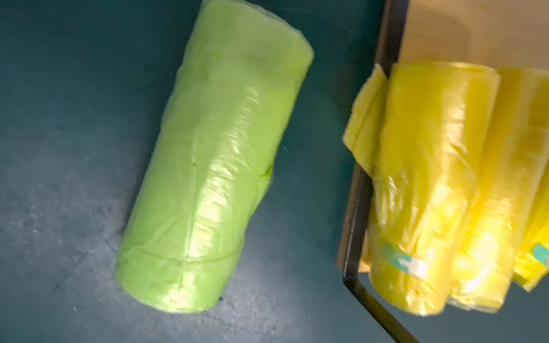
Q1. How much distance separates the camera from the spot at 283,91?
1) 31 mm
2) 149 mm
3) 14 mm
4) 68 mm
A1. 2) 149 mm

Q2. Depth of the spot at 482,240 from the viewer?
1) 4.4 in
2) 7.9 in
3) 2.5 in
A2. 2) 7.9 in

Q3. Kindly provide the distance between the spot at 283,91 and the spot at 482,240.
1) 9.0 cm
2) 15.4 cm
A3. 2) 15.4 cm

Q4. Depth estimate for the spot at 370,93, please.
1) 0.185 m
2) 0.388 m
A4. 1) 0.185 m

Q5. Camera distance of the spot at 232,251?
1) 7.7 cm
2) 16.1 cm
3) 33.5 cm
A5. 2) 16.1 cm

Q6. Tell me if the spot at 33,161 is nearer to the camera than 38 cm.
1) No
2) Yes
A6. 2) Yes

